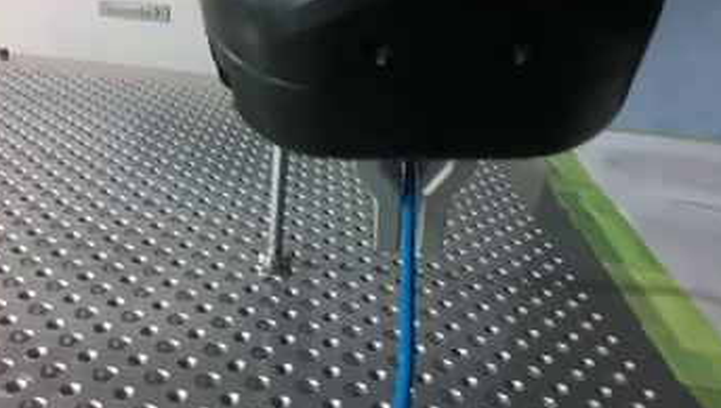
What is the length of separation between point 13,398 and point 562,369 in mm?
228

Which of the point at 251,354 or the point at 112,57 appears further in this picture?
the point at 112,57

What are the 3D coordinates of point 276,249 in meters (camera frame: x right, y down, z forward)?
(-0.045, 0.024, 0.341)

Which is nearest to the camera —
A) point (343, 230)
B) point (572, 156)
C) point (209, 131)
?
point (343, 230)

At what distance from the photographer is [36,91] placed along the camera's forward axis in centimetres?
57.1

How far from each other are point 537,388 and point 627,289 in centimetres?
12.5

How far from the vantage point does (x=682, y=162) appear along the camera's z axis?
2.088 feet

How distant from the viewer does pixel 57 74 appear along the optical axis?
629 mm

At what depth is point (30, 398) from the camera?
0.774 feet

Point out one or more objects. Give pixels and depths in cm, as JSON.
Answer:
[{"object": "thin post", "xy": [276, 205], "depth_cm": 33.2}]

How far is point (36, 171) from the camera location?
0.418 metres

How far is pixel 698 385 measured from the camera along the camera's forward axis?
0.962 feet

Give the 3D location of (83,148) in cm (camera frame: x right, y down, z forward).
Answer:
(-20.1, -4.0, 46.3)

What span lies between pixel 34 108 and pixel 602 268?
45.6cm

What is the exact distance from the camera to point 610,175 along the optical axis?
1.836ft

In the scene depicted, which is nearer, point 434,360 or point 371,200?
point 434,360

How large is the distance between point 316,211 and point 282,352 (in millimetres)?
149

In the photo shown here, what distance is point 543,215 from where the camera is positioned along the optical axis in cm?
45.4
